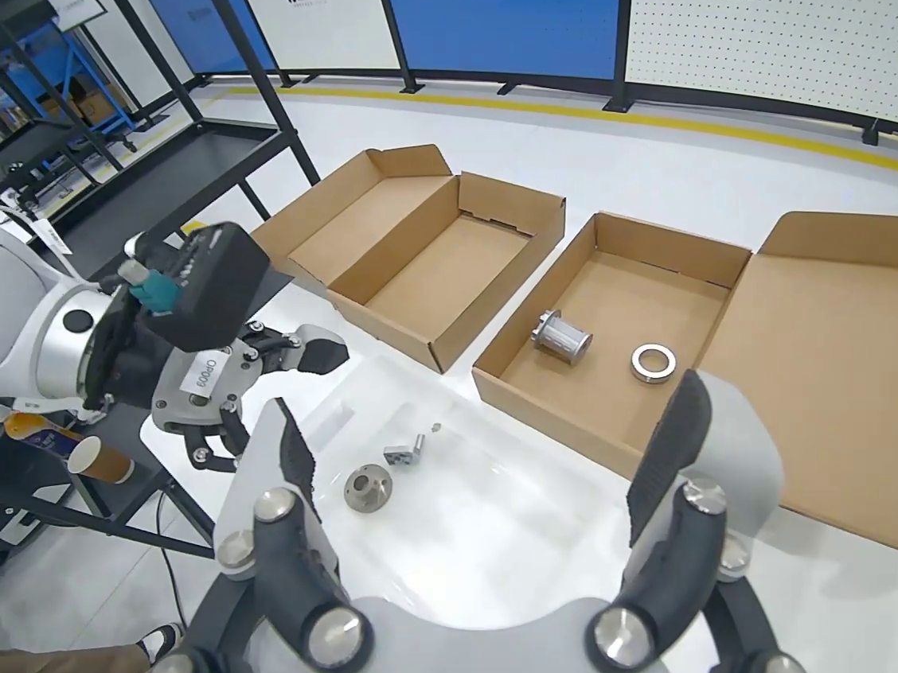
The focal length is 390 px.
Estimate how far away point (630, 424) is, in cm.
41.5
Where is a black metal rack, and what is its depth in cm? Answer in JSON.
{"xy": [160, 152], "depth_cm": 80.9}
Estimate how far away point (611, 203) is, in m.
1.108
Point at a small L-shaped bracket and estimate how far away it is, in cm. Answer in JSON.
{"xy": [405, 449], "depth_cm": 43.7}
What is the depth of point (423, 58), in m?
1.865
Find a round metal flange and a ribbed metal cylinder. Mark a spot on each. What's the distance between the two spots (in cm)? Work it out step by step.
Round metal flange: pixel (368, 489), depth ≈ 41.9 cm
Ribbed metal cylinder: pixel (564, 337), depth ≈ 44.7 cm
Offset across the image ≈ 27.0 cm
Depth offset = 44.7 - 41.9 = 2.8 cm
Distance = √(offset across the image² + depth offset²) = √(27.0² + 2.8²) = 27.1 cm
